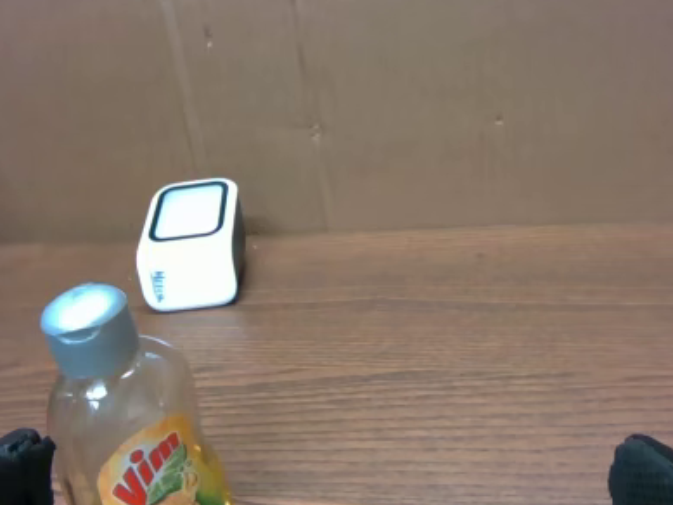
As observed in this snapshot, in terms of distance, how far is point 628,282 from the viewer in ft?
1.555

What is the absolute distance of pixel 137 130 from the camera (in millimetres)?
658

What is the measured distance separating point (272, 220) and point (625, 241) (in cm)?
38.1

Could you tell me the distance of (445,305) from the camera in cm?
48.1

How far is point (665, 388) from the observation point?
0.355m

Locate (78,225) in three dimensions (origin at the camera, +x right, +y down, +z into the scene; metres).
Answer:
(-0.337, -0.035, 0.738)

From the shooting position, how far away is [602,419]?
1.109 feet

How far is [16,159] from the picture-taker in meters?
0.717

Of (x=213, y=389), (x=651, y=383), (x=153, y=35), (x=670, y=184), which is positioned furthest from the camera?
(x=153, y=35)

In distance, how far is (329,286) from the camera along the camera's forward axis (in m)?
0.537

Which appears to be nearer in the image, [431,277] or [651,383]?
[651,383]

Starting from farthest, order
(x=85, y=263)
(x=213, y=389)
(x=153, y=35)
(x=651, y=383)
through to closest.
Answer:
(x=85, y=263) → (x=153, y=35) → (x=213, y=389) → (x=651, y=383)

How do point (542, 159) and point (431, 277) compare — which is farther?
point (542, 159)

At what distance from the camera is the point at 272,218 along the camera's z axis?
66.8cm

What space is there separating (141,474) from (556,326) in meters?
0.325

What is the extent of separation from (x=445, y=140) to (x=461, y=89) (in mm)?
55

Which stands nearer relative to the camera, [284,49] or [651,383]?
[651,383]

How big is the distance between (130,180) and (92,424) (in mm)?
523

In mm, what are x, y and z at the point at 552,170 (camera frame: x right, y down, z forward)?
(223, -84, 574)

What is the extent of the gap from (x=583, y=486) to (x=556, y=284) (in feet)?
0.728

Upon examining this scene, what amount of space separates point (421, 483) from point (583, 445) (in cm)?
9.8

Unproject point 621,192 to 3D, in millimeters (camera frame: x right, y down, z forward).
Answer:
(292, -61, 568)

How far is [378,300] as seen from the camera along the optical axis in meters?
0.502
